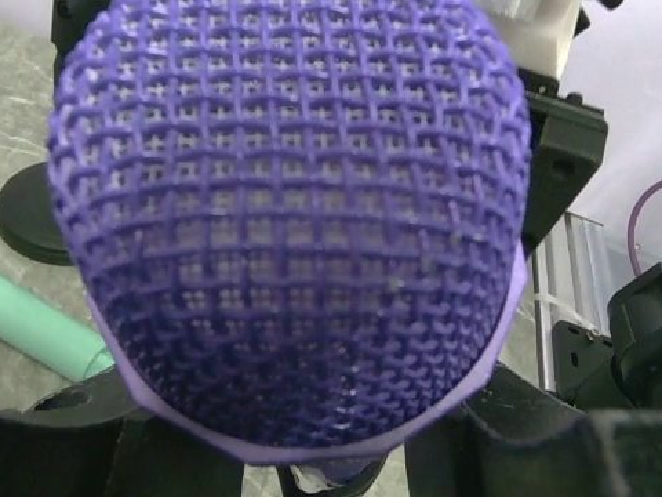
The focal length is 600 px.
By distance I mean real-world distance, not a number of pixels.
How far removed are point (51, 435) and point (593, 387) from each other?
47.6cm

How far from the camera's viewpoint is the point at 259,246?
6.4 cm

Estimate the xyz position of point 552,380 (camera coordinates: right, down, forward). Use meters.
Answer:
(0.192, 0.114, 0.510)

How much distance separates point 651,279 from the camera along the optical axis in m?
0.408

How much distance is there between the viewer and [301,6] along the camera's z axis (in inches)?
2.57

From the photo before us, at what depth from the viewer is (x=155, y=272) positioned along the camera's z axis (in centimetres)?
6.6

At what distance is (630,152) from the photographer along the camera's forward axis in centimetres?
63.1

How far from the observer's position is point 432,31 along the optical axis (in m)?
0.066

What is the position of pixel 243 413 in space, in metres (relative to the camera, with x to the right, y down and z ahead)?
(-0.010, 0.020, 0.073)

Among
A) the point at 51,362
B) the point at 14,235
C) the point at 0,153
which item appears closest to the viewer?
the point at 51,362

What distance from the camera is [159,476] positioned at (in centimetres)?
7.2

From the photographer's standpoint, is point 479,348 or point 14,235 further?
point 14,235

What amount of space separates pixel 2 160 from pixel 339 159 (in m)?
0.528

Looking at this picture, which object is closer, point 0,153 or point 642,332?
point 642,332

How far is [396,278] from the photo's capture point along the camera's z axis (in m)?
0.065

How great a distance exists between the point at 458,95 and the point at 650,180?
679 millimetres

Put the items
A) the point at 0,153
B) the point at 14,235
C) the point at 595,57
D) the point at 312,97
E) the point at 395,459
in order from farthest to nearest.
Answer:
the point at 595,57, the point at 0,153, the point at 14,235, the point at 395,459, the point at 312,97

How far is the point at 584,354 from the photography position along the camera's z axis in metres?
0.527

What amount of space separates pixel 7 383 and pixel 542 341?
0.427 metres

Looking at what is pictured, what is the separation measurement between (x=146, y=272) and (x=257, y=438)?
2.6cm

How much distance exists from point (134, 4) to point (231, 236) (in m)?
0.029

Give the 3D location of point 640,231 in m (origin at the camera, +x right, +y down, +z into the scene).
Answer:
(0.370, -0.021, 0.692)

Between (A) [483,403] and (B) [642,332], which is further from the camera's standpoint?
(B) [642,332]
